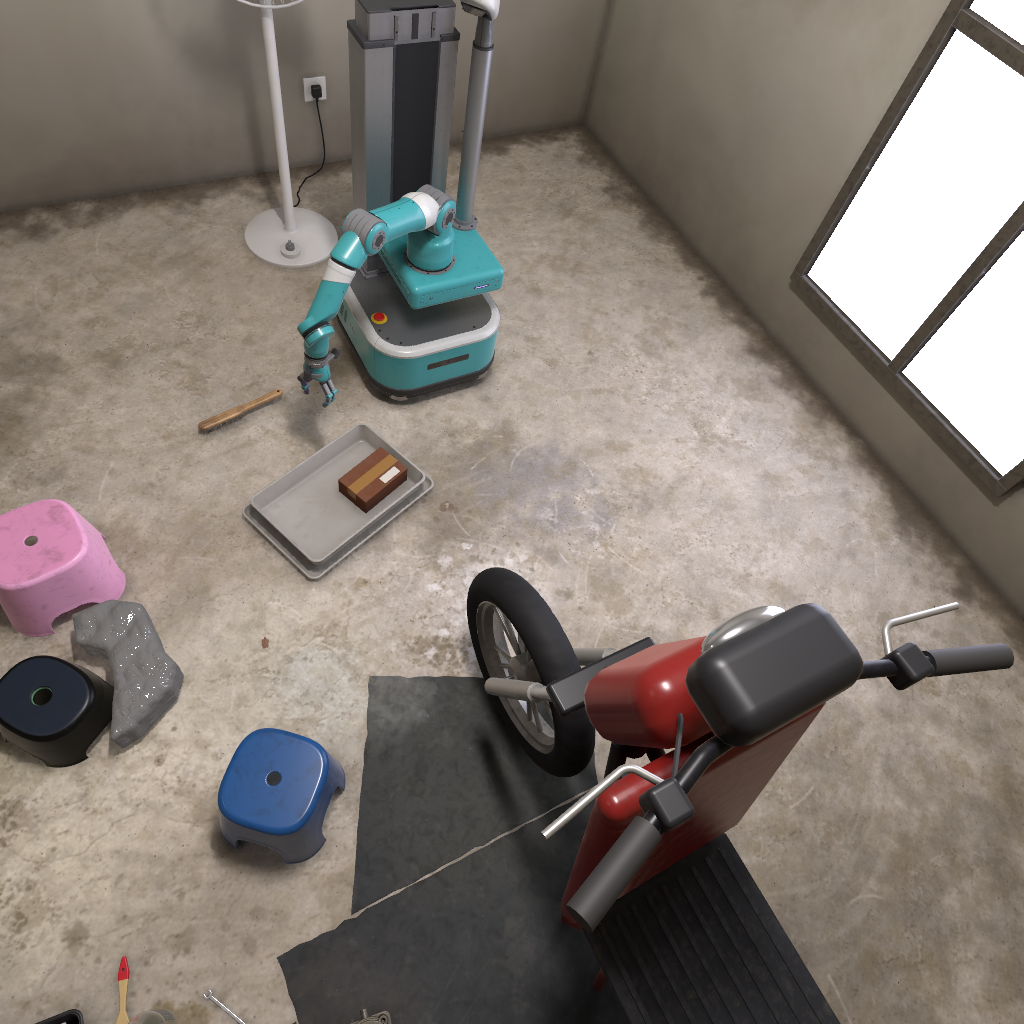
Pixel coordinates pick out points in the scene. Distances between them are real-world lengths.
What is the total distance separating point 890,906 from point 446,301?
1936mm

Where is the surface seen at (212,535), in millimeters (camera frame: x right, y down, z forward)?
(-817, 64, 2017)

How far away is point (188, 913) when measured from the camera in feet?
5.072

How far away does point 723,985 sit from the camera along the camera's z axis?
1304mm

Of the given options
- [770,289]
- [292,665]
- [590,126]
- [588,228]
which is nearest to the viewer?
[292,665]

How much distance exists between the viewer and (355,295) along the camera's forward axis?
2249 millimetres

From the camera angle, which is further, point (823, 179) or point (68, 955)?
point (823, 179)

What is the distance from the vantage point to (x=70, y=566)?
170.8 cm

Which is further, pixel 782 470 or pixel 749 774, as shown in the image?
pixel 782 470

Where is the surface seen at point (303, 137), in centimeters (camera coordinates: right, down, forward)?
(-80.1, -143.8, 284.1)

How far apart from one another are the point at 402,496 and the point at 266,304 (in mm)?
932

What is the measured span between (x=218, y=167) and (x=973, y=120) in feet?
8.119

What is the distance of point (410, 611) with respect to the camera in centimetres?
198.7

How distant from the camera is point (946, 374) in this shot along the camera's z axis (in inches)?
87.96

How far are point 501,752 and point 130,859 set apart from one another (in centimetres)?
83.9

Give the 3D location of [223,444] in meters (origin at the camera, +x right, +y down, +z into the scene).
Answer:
(-0.850, -0.199, 2.180)

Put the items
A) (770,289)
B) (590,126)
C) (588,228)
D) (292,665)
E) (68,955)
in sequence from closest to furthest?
1. (68,955)
2. (292,665)
3. (770,289)
4. (588,228)
5. (590,126)

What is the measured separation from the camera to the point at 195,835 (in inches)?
63.97

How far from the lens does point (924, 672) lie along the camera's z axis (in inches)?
35.84

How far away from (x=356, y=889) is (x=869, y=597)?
5.428 ft

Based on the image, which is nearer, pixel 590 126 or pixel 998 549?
pixel 998 549

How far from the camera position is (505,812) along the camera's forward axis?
1.747 metres

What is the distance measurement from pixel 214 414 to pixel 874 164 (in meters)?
2.122
